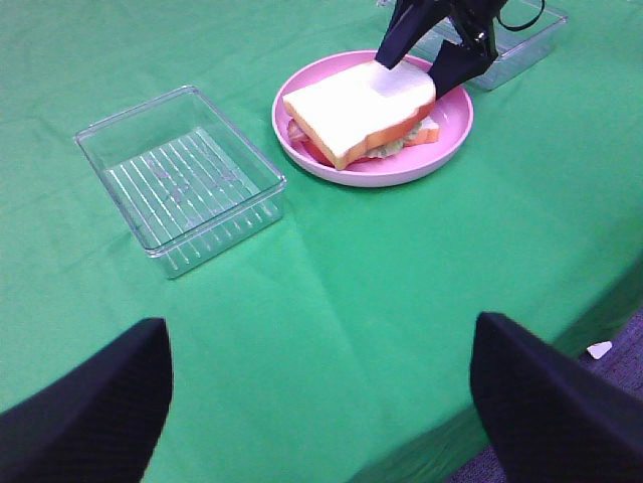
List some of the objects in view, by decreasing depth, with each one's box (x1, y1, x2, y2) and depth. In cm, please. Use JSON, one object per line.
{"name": "clear plastic container", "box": [378, 0, 568, 91], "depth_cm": 56.7}
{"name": "pink plate", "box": [272, 50, 473, 187], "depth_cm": 53.6}
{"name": "clear plastic container", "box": [75, 86, 286, 278], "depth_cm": 50.5}

